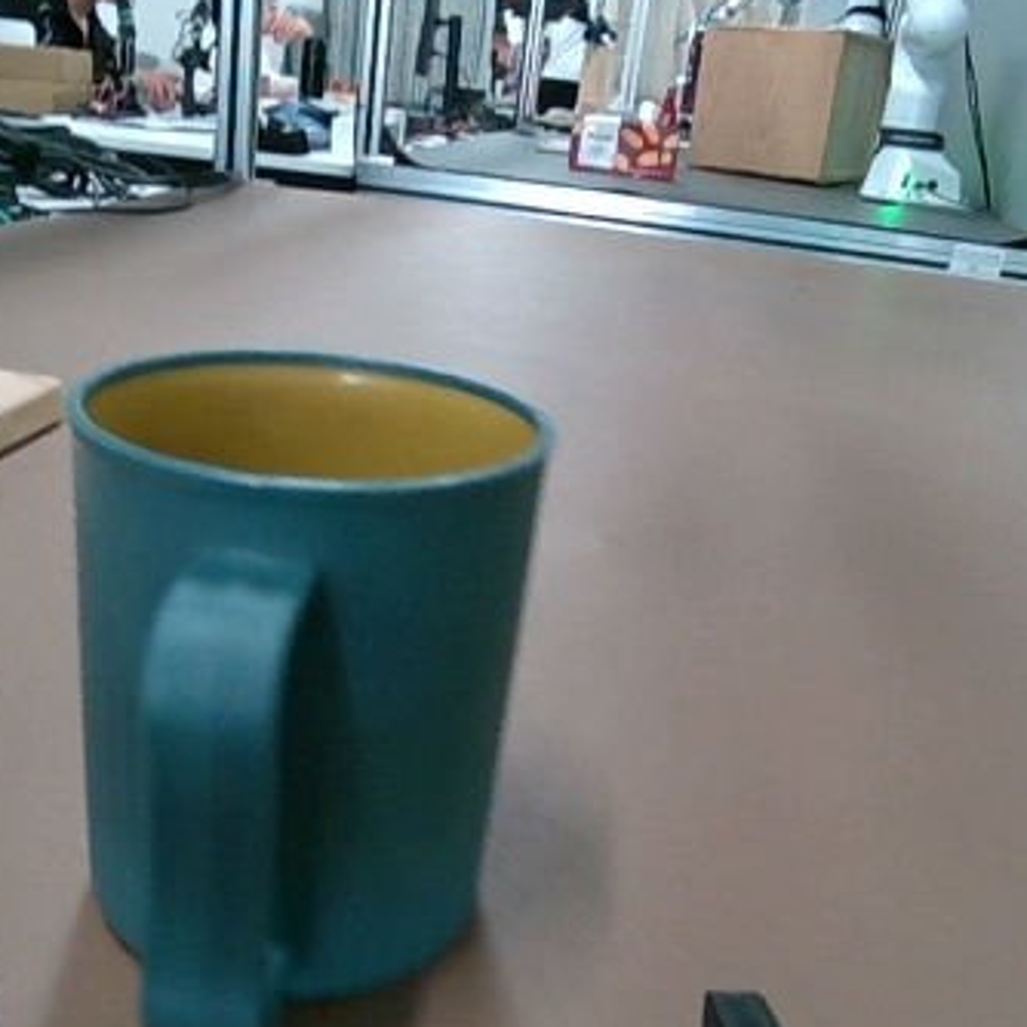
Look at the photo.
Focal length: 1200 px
(1) To pick up the cup located at (302, 518), how wide is it across? (in cm) Roughly is fine. Leave out the unit.
Solution: 7
(2) I'm curious how long the cup located at (302, 518) is. (in cm) Roughly is fine. Leave out the unit.
Solution: 12
(3) what is distance of the cup located at (302, 518) to the camera
(in cm) Roughly is fine. Leave out the unit.
Solution: 17
